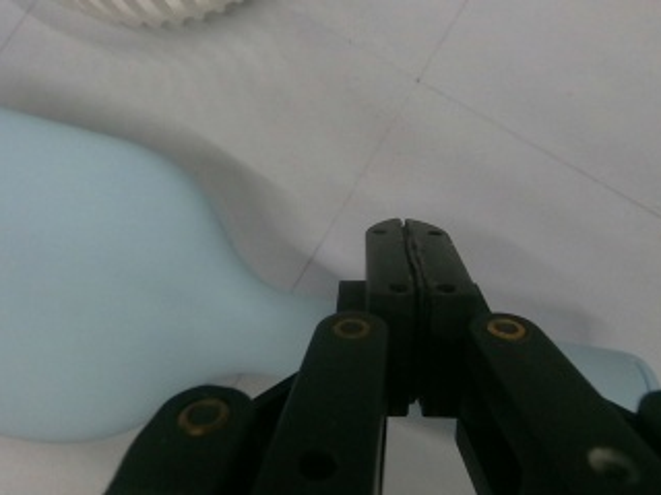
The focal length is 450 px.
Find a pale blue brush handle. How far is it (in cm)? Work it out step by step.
Location: (102, 304)
Endpoints: (131, 145), (131, 425)
Apparent span = 425 - 145 = 280 px
Actual span: about 6.3 cm
Depth = focal length * actual span / apparent span = 450 * 6.3 / 280 = 10.1 cm
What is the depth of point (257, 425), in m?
0.060
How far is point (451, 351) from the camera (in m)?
0.079
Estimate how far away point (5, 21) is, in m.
0.141
